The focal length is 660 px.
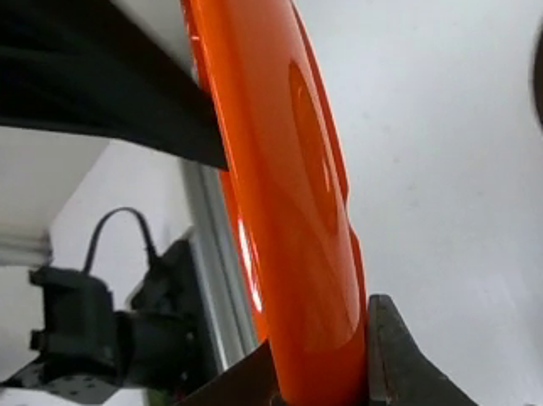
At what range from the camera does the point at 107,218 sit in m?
0.739

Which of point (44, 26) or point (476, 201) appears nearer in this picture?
point (44, 26)

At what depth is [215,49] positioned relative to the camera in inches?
3.28

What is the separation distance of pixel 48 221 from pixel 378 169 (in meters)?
0.544

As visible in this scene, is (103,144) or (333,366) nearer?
(333,366)

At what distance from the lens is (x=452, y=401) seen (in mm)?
81

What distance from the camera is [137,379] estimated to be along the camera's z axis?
0.531m

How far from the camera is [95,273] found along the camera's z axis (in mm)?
743

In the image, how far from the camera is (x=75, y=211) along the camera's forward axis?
0.823 metres

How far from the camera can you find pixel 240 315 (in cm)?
53.5

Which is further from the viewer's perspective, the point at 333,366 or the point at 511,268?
the point at 511,268

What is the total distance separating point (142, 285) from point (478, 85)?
1.261 ft

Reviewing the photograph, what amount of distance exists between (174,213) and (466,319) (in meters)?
0.341

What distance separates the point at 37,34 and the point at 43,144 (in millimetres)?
669

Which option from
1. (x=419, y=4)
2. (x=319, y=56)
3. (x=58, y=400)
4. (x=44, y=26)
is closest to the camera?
(x=44, y=26)

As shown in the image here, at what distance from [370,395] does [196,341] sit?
1.608 feet

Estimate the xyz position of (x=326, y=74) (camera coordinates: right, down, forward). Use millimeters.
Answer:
(43, -99, 515)

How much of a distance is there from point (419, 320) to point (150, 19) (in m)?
0.417

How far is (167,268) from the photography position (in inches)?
24.45

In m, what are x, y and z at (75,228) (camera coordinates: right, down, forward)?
(-0.225, 0.030, 0.814)

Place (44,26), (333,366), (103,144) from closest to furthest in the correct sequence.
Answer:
1. (333,366)
2. (44,26)
3. (103,144)

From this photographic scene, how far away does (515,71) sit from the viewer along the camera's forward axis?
0.376m

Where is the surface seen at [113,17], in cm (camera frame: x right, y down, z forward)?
(-2.8, -3.4, 12.6)
